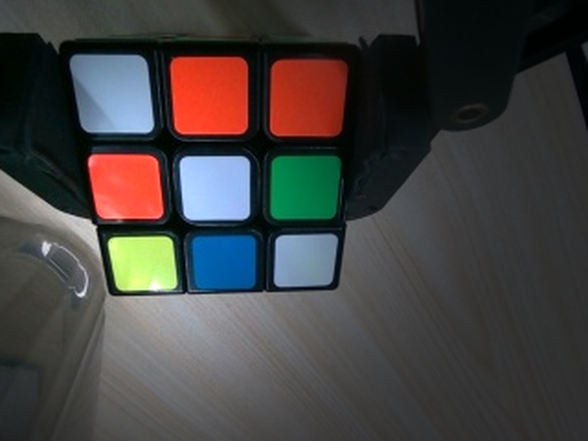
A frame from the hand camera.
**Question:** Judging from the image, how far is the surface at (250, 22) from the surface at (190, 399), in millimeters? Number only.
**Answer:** 167

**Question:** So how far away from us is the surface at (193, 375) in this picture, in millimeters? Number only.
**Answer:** 183

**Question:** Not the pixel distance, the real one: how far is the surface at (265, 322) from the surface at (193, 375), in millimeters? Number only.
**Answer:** 46

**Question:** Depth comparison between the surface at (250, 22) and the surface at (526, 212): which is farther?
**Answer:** surface at (526, 212)

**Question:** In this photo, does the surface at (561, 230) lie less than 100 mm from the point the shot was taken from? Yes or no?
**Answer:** No.

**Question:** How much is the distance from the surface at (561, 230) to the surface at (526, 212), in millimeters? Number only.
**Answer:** 19

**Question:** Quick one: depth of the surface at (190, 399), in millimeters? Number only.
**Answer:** 190

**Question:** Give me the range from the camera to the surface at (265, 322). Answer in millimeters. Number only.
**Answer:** 173

